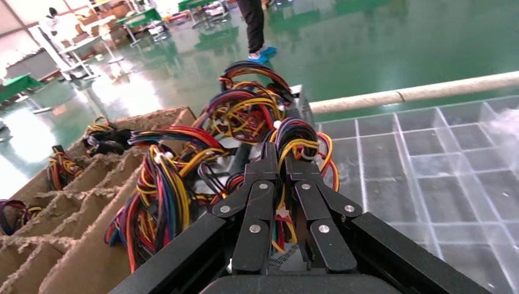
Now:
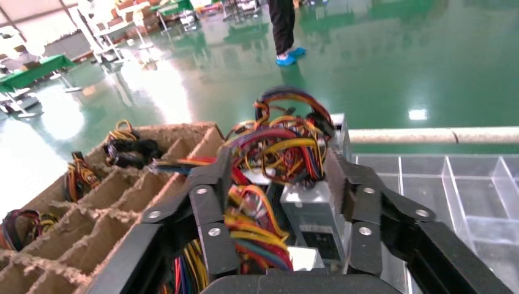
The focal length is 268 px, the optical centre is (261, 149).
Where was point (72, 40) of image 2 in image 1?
[36, 59]
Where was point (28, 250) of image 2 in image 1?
[19, 233]
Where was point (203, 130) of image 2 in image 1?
[177, 113]
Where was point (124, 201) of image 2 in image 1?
[108, 180]
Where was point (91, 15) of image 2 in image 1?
[54, 33]
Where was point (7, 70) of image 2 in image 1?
out of view
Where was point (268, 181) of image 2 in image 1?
[238, 144]
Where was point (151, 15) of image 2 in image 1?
[118, 28]
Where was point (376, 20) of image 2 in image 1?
[340, 15]
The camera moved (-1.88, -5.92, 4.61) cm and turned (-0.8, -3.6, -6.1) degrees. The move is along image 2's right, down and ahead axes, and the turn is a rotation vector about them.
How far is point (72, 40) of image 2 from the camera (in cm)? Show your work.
Match in image 1: (36, 59)
Lens distortion: small
With the camera's turn undone = (36, 59) rotated by (0.8, 3.6, 6.1) degrees = (73, 38)
Disparity in y = 38 − 40 = -2 px, too small to triangulate
Depth by eye ≈ 575.1 cm
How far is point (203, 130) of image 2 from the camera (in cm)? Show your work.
Match in image 1: (177, 113)
Lens distortion: small
With the camera's turn undone = (177, 113) rotated by (0.8, 3.6, 6.1) degrees = (199, 102)
Disparity in y = 102 − 130 = -28 px
Pixels from centre = 102 − 149 = -47 px
Depth = (focal length × move down − pixels from centre × move ahead) / disparity = (268 × (-5.92) − (-47) × 4.61) / (-28) = (-1586.56 − (-216.67)) / (-28) = -1369.89 / (-28) = 48.9 cm
